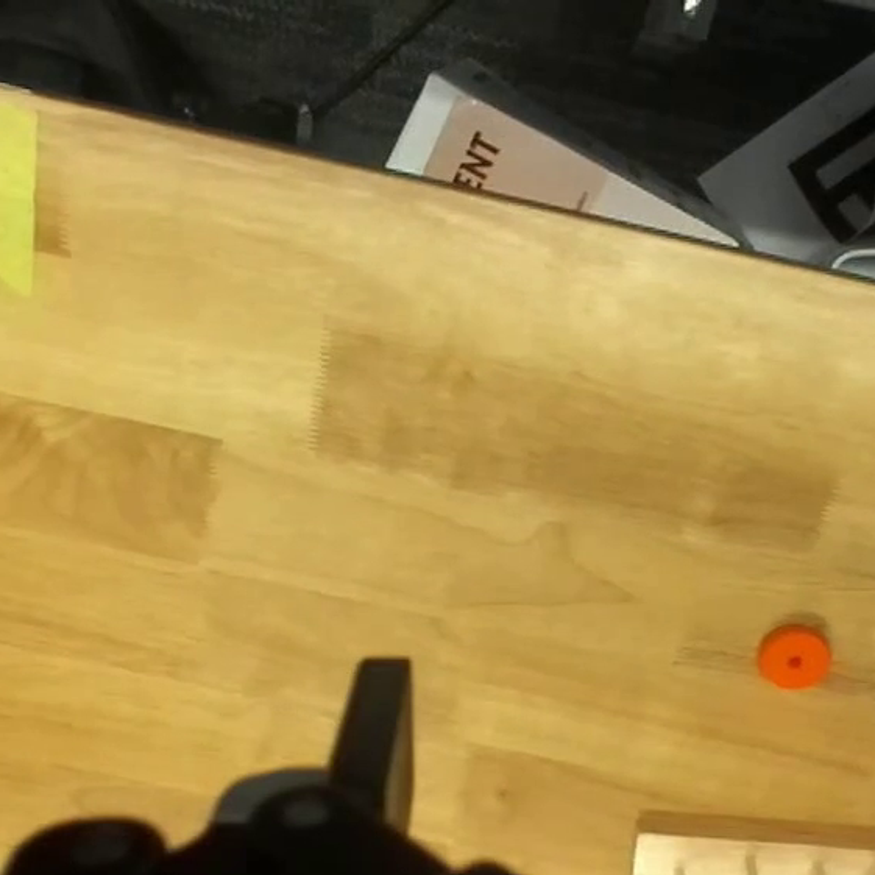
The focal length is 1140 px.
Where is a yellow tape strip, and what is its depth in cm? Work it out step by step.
Position in the image: (7, 119)
Edge pixels: (8, 284), (11, 103)
Apparent size = √((11 - 8)² + (284 - 103)²) = 181 px
True size ≈ 8.6 cm
Depth = focal length × true size / apparent size = 1140 × 8.6 / 181 = 54.2 cm
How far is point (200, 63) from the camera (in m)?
1.242
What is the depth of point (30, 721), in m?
0.693
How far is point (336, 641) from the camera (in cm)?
65.4
